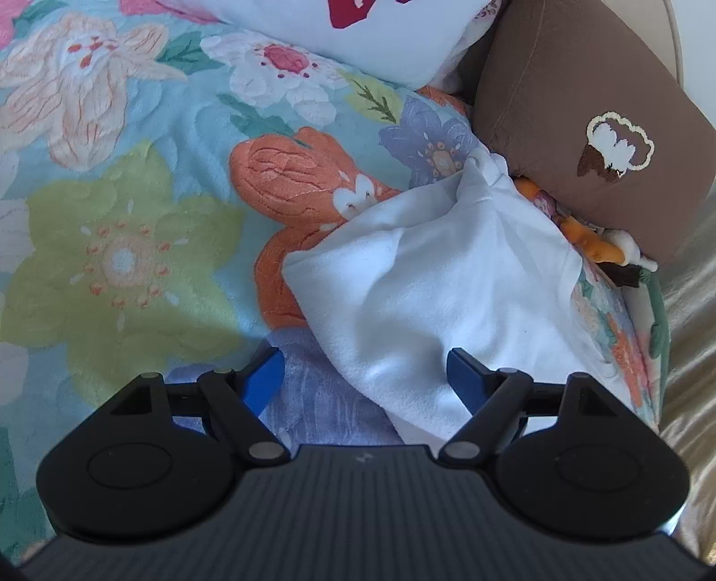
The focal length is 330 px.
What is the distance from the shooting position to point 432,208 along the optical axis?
0.220 meters

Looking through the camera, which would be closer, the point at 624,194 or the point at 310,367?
the point at 310,367

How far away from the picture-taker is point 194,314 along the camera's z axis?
0.132 m

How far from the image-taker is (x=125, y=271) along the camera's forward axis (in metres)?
0.121

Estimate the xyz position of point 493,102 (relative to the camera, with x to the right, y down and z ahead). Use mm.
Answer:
(168, -222, 361)

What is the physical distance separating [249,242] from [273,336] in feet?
0.159

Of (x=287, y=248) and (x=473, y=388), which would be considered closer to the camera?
(x=473, y=388)

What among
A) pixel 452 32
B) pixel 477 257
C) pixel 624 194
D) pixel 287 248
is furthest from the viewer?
pixel 624 194

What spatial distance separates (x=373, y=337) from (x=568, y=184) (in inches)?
16.34

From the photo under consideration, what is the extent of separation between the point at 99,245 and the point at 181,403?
0.300 feet

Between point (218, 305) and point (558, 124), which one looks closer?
point (218, 305)

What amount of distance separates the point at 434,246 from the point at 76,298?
0.180 meters

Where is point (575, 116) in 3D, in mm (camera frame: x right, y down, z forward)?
(276, -206, 330)

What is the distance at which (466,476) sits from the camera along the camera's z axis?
0.053 m

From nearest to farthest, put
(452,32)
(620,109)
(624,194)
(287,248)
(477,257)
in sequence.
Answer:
(287,248), (477,257), (452,32), (620,109), (624,194)

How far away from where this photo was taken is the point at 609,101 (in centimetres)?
30.8

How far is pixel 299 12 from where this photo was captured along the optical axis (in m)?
0.225

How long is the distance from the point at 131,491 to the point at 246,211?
14.2 cm

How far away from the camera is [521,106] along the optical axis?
345 millimetres

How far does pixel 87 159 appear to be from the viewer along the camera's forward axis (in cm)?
12.3

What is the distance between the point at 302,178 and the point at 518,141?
0.329m

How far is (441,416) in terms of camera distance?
0.444 feet

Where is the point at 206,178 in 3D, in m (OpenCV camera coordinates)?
(-0.079, -0.050, 0.153)
